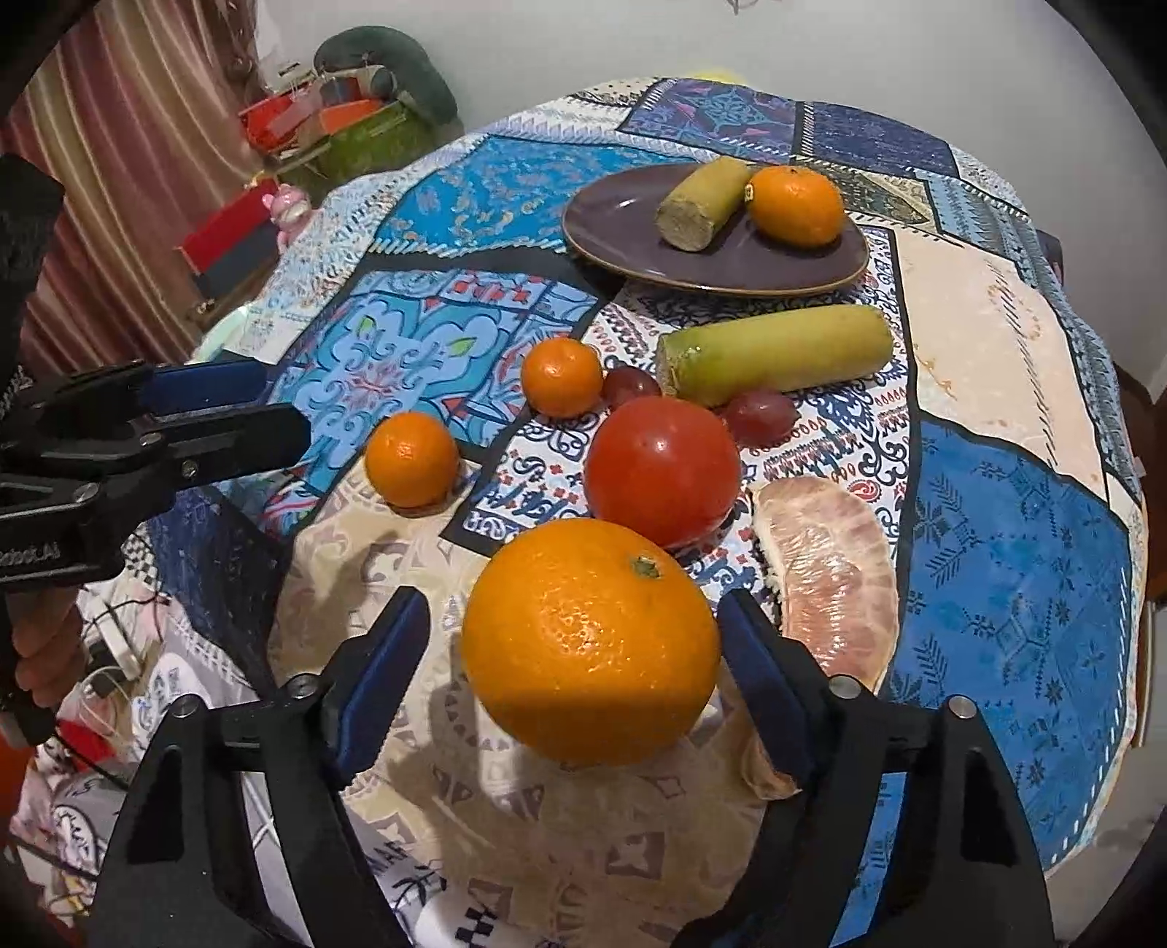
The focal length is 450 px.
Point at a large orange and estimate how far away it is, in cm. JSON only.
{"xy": [589, 639], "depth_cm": 8.8}
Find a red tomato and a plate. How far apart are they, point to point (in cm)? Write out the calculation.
Red tomato: at (662, 469), depth ≈ 12.6 cm
Plate: at (610, 225), depth ≈ 25.7 cm
Offset across the image ≈ 16.2 cm
Depth offset = 25.7 - 12.6 = 13.1 cm
Distance = √(offset across the image² + depth offset²) = √(16.2² + 13.1²) = 20.8 cm
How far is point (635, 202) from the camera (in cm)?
27.1
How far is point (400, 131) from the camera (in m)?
1.120
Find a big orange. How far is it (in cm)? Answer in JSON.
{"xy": [411, 452], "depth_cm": 15.7}
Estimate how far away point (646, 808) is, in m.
0.107
